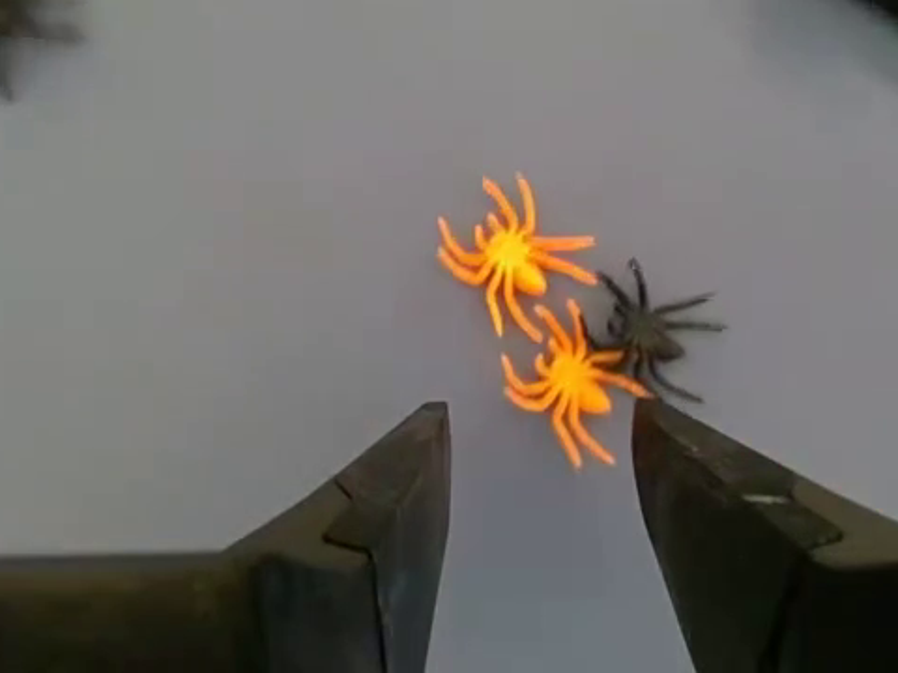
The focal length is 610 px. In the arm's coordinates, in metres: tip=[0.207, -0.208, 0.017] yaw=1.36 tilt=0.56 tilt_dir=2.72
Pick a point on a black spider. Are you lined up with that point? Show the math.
Black spider: at (659, 335)
Where the gripper would land: (512, 437)
Gap right in the image: about 0.035 m
Gap up in the image: about 0.024 m
Image right, in the arm's axes = (cos(yaw), sin(yaw)) = (cos(1.36), sin(1.36)) = (0.209, 0.978)
Image up, in the arm's axes = (-sin(yaw), cos(yaw)) = (-0.978, 0.209)
Move = gap right * image right + gap up * image up = 0.035 * (0.209, 0.978) + 0.024 * (-0.978, 0.209) = (-0.016, 0.039) m
Goal = tip + move = (0.207, -0.208) + (-0.016, 0.039) = (0.191, -0.169) m
Distance to move = sqrt((-0.016)^2 + 0.039^2) = 0.042 m
Lined up (within 0.02 m)? 0.042 >= 0.02, so no
